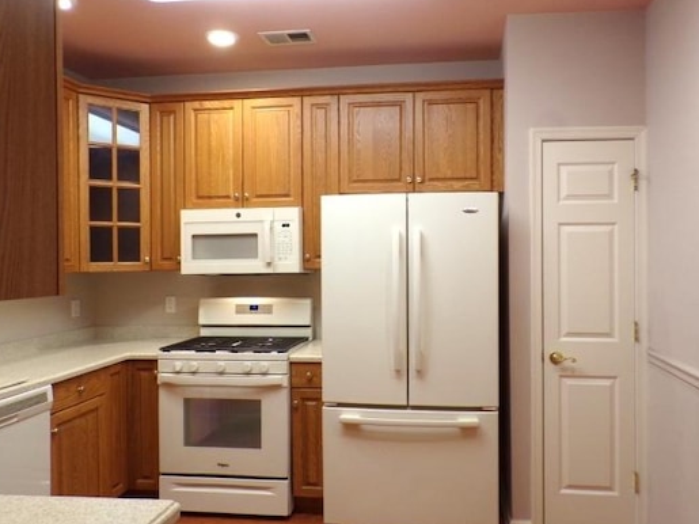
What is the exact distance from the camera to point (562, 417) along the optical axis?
271 cm

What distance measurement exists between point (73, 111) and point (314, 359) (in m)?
1.98

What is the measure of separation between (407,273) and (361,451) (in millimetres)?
952

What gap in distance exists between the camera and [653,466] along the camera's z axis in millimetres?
2514

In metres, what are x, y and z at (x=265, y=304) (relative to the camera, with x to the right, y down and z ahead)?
(-0.55, 0.28, 3.57)

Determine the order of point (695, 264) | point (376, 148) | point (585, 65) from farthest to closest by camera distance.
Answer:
point (376, 148), point (585, 65), point (695, 264)

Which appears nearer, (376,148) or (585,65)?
(585,65)

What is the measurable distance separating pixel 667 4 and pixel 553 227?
1.12 metres

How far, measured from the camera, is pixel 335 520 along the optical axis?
9.21 ft

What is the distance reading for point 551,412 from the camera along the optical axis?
2713 millimetres

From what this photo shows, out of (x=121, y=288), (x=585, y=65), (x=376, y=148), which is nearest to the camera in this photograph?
(x=585, y=65)

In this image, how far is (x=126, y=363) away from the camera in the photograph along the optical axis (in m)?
3.18

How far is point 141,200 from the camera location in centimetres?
338

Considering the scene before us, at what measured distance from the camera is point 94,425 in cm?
292

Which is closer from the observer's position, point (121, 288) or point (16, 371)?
point (16, 371)

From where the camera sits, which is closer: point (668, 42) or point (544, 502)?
point (668, 42)

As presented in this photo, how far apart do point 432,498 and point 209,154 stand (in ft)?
7.75

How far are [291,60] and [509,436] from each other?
256cm

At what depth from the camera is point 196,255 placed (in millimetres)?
3330

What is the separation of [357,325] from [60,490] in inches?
64.6

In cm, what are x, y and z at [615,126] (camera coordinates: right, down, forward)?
(135, -68, 261)

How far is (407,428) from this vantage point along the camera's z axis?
270 centimetres

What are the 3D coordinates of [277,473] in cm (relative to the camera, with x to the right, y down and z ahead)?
(-39, 117, 300)
